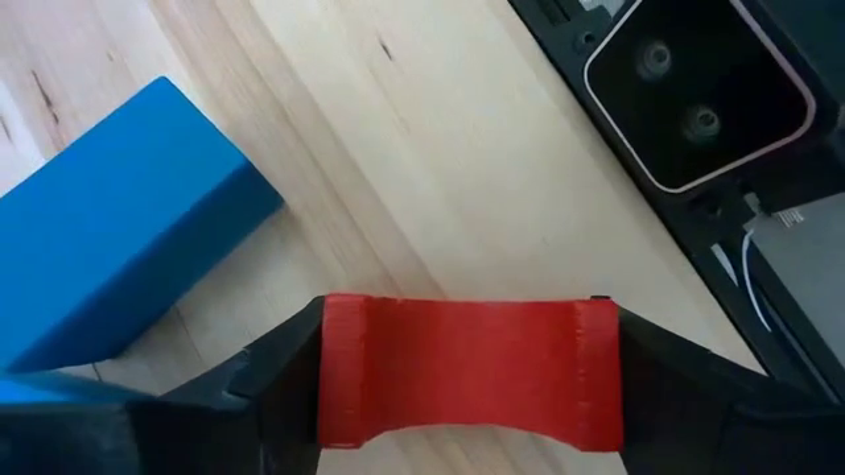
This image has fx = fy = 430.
A graduated filter darkens the photo progressively toward its top edge. Which of the blue block located at (126, 226) or the red arched block located at (470, 370) gets darkened more?
A: the red arched block B: the blue block
B: the blue block
With the gripper at the image centre, which of its sides is less likely to bump the blue block located at (126, 226), left or right?
A: left B: right
B: right
Which direction would be a mistaken instruction for sliding from the blue block located at (126, 226) over to the red arched block located at (470, 370) in this image, right or left?
A: left B: right
A: left
